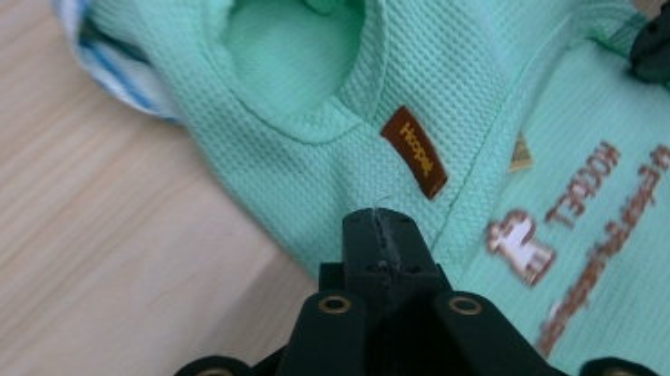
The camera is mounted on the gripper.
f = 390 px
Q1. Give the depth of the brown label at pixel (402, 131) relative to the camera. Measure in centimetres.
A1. ~12.9cm

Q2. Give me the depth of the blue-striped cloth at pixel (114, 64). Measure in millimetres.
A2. ~133mm

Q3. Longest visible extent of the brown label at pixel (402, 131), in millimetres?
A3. ~28mm

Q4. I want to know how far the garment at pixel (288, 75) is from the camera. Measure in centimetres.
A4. ~14.5cm

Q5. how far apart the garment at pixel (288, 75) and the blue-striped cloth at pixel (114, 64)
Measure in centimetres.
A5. ~5.9cm

